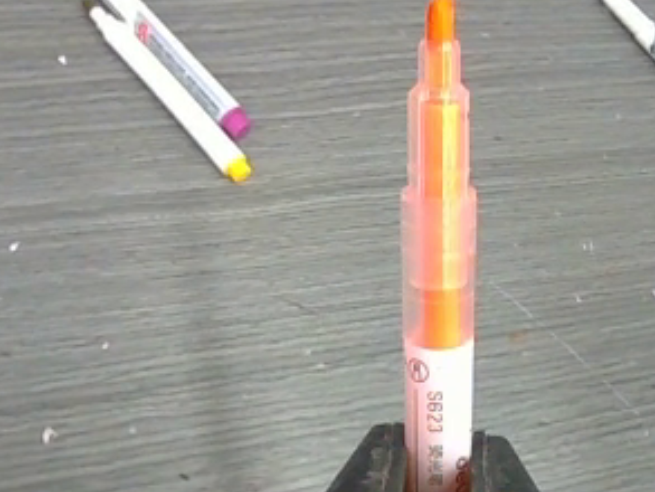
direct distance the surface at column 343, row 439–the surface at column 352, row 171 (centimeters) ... 10.2
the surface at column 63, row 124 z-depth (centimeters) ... 33.0
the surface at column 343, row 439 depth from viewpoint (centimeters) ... 30.2
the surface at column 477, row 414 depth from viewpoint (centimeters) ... 31.2
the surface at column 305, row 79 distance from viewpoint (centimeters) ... 35.0
